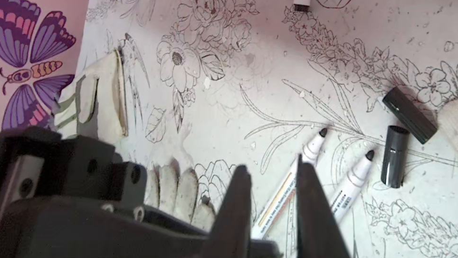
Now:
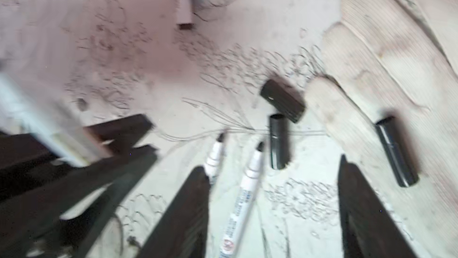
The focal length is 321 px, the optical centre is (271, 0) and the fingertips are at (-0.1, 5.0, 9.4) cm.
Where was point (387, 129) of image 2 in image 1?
out of view
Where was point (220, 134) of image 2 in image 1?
[322, 128]
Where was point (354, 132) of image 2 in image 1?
out of view
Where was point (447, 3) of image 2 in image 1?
out of view
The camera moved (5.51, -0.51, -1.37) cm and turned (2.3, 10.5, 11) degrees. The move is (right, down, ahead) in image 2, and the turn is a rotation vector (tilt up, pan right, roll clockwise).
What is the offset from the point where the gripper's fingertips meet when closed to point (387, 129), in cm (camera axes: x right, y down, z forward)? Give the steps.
In image 1: out of view, so can't triangulate
Depth ≈ 18.7 cm
Right of the camera ≈ 6.8 cm
Down from the camera ≈ 7.0 cm
Offset = (right, down, depth) - fingertips = (6.8, 7.0, 18.7) - (-0.1, 5.0, 9.4) = (6.9, 2.0, 9.3) cm
Between the fingers? no
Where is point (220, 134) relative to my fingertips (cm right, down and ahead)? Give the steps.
In image 1: (322, 128)
Lens distortion: small
Without the rotation = (322, 128) rotated by (-2.3, -10.5, -11) degrees = (288, 134)
Shift in x = 288 - 220 = 68 px
Pixels from centre = 288 - 271 = 17 px
Depth = (focal length × move right - pixels from centre × move ahead) / shift = (321 × 5.51 - 17 × (-1.37)) / 68 = (1768.71 - (-23.29)) / 68 = 1792 / 68 = 26.4 cm
Right of the camera ≈ -4.2 cm
Down from the camera ≈ 10.3 cm
Offset = (right, down, depth) - fingertips = (-4.2, 10.3, 26.4) - (-0.1, 5.0, 9.4) = (-4.1, 5.3, 17.0) cm
Between the fingers? no
